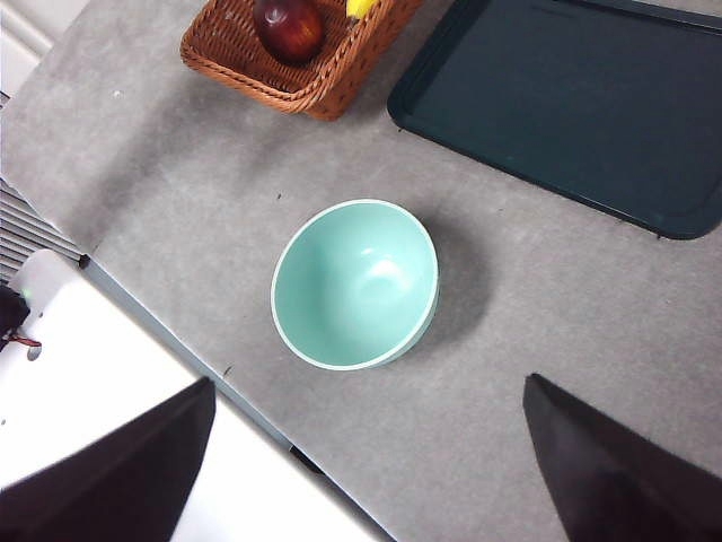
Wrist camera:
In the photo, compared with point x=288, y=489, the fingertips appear higher.
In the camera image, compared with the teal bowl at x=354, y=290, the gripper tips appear lower.
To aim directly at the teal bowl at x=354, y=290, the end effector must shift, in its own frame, down.
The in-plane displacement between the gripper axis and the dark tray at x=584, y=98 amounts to 158 millimeters to the right and 53 millimeters up.
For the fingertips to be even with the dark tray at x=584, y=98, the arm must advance 293 millimeters.
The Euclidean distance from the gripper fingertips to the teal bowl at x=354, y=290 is 270 millimeters.
